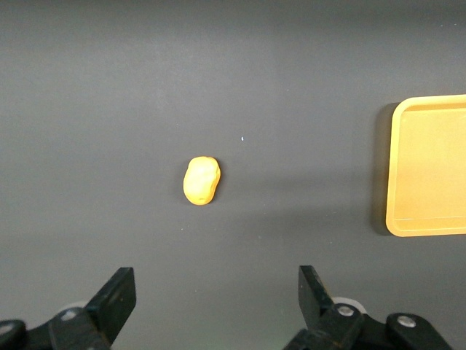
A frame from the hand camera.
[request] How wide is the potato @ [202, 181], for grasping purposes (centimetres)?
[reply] 6.2 cm
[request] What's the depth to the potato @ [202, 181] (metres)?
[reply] 0.509 m
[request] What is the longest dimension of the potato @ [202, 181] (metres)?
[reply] 0.093 m
